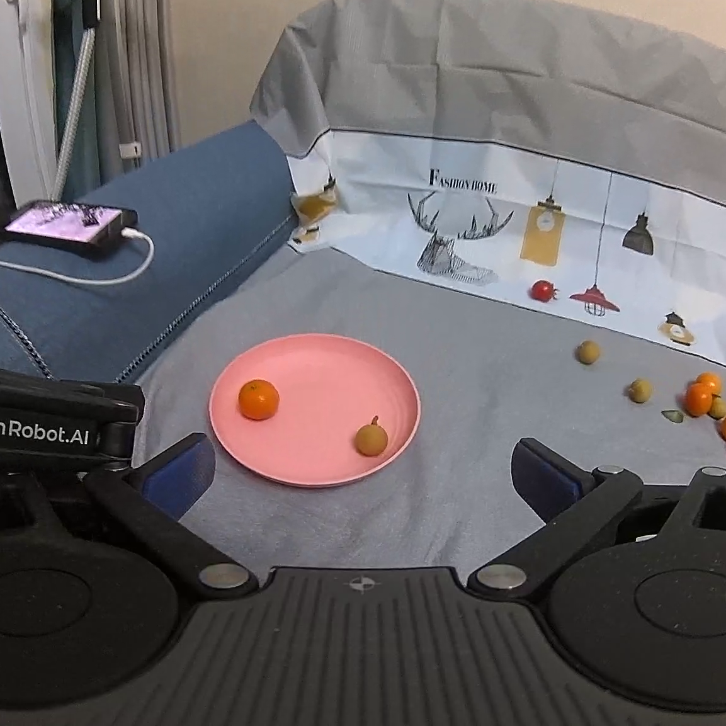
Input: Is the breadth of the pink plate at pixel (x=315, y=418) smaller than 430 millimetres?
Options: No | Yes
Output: Yes
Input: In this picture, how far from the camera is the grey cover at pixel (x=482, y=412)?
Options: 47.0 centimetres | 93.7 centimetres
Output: 47.0 centimetres
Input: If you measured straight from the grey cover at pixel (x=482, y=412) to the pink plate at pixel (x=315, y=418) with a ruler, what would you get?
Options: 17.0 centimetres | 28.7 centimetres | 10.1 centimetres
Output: 17.0 centimetres
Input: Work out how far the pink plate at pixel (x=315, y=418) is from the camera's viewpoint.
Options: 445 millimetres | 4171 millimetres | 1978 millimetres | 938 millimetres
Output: 445 millimetres
